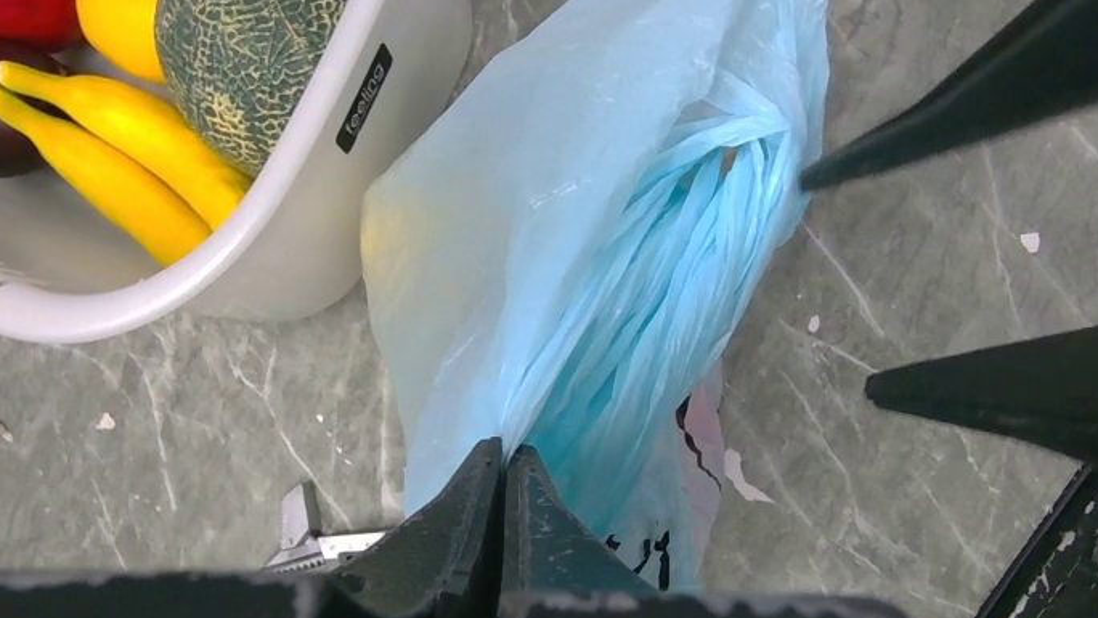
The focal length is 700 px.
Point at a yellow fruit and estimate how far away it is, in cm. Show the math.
Location: (140, 204)
Endpoints: (75, 188), (110, 146)
Size in pixels = √((110 − 75)² + (188 − 146)²) = 55 px
Physical size ≈ 3.0 cm
Depth = focal length × physical size ÷ size in pixels = 700 × 3.0 ÷ 55 = 38.2 cm
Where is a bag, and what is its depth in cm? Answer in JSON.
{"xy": [583, 212], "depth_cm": 15.1}
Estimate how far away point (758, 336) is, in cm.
34.4
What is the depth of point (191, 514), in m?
0.389
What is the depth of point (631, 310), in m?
0.158
